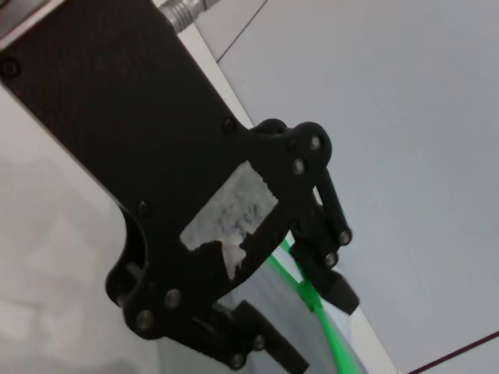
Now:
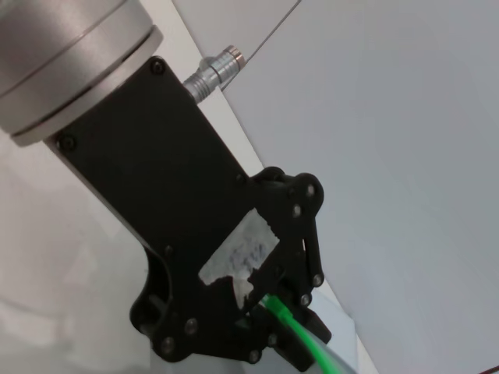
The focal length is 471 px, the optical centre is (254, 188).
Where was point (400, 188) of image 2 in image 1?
[399, 158]
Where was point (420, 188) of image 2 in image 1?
[420, 156]
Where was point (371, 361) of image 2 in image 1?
[371, 332]
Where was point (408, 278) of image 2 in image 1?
[408, 248]
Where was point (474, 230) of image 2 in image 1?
[475, 197]
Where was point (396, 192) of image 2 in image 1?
[395, 162]
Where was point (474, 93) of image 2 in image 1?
[474, 57]
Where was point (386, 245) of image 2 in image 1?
[385, 216]
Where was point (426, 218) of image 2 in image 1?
[426, 187]
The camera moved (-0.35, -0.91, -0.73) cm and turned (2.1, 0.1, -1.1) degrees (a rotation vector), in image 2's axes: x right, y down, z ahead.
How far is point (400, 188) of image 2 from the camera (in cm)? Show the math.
In image 1: (399, 158)
Lens distortion: small
Corrected for the turn = (399, 158) rotated by (-2.1, -0.1, 1.1) degrees = (398, 178)
Disparity in y = 178 − 188 = -10 px
Pixels from centre = 178 − 188 = -10 px
Depth = (focal length × move down − pixels from centre × move ahead) ÷ disparity = (471 × (-0.91) − (-10) × (-0.73)) ÷ (-10) = (-428.61 − 7.3) ÷ (-10) = -435.91 ÷ (-10) = 43.6 cm
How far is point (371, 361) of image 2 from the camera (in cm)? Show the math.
In image 1: (371, 332)
Lens distortion: small
Corrected for the turn = (371, 332) rotated by (-2.1, -0.1, 1.1) degrees = (369, 353)
Disparity in y = 353 − 361 = -8 px, too small to triangulate
Depth ≈ 44.3 cm
